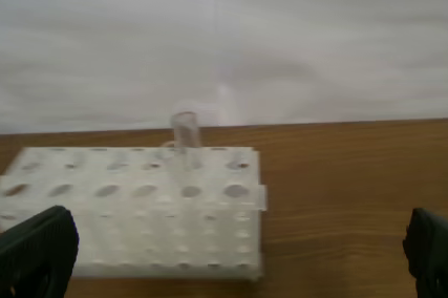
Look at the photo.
### Compared with the jaws, is the rack at (131, 209) on the left or the right?
left

### How far is it, along the gripper's heading, from the fingertips to the rack at (131, 209)?
10.4 centimeters

